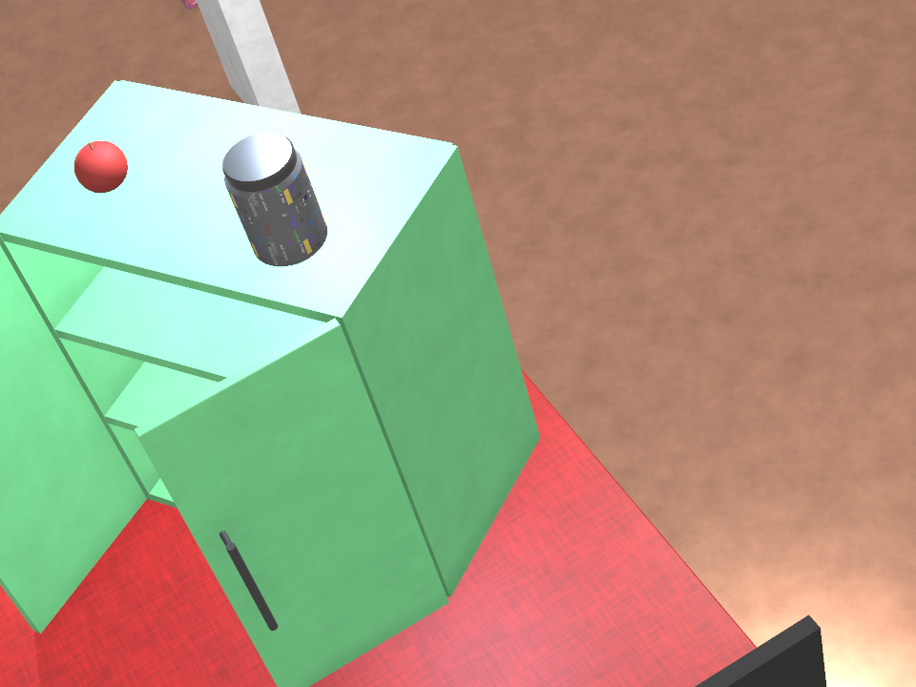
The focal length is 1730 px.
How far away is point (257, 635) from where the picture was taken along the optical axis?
203.4 centimetres

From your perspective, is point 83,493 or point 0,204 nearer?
point 83,493

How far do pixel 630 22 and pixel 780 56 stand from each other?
368 millimetres

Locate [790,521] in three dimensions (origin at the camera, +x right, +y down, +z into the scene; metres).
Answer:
(0.555, 0.297, 2.892)

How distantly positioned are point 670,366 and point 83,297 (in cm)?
132.2

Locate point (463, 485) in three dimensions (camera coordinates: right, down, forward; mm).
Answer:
(7, 176, 2149)

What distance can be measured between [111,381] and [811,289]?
4.836ft

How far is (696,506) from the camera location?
116.24 inches

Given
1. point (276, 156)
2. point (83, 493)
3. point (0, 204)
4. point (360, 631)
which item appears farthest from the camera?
point (0, 204)

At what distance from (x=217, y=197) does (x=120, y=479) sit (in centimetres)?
54.0

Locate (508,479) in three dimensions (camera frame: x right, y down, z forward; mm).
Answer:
(66, 178, 2266)

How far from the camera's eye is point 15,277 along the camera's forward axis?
2.07 meters

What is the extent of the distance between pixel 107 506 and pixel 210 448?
57.3 cm

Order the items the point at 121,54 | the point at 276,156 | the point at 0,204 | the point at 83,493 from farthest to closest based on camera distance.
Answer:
1. the point at 121,54
2. the point at 0,204
3. the point at 83,493
4. the point at 276,156

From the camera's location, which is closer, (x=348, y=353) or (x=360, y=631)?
(x=348, y=353)

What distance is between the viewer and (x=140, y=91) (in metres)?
2.13

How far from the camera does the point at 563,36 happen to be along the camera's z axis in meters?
3.87

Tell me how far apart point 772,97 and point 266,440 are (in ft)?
6.68

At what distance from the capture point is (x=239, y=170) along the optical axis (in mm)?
1794

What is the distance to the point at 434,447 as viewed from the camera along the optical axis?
6.749 ft

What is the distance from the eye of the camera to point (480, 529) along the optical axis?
2223mm

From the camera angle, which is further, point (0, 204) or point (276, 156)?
point (0, 204)

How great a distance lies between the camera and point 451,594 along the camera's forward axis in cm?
219.1
